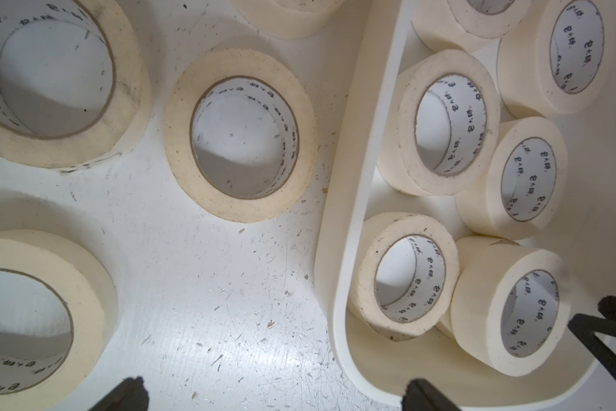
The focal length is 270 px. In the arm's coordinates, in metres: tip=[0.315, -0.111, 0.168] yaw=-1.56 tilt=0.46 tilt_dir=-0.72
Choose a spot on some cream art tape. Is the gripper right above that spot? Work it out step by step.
Cream art tape: pixel (32, 74)
Spot straight below the gripper: (221, 277)
Offset right in the image ≈ -0.124 m
Offset up in the image ≈ 0.143 m
Image right, in the arm's axes = (cos(yaw), sin(yaw)) = (cos(-1.56), sin(-1.56)) = (0.011, -1.000)
Image up, in the arm's axes = (-sin(yaw), cos(yaw)) = (1.000, 0.011)
Move = offset right × image right + offset up × image up = -0.124 × (0.011, -1.000) + 0.143 × (1.000, 0.011) = (0.142, 0.126) m
Goal = tip + move = (0.315, -0.111) + (0.142, 0.126) = (0.457, 0.015) m
Distance to move = √(0.142² + 0.126²) = 0.190 m
Lined up (within 0.02 m)? 0.190 ≥ 0.02, so no
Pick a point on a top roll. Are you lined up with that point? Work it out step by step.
Top roll: pixel (452, 23)
Spot straight below the gripper: (221, 277)
Offset right in the image ≈ 0.192 m
Offset up in the image ≈ 0.202 m
Image right, in the arm's axes = (cos(yaw), sin(yaw)) = (cos(-1.56), sin(-1.56)) = (0.011, -1.000)
Image up, in the arm's axes = (-sin(yaw), cos(yaw)) = (1.000, 0.011)
Move = offset right × image right + offset up × image up = 0.192 × (0.011, -1.000) + 0.202 × (1.000, 0.011) = (0.204, -0.190) m
Goal = tip + move = (0.315, -0.111) + (0.204, -0.190) = (0.519, -0.301) m
Distance to move = √(0.204² + (-0.190)²) = 0.279 m
Lined up (within 0.02 m)? 0.279 ≥ 0.02, so no
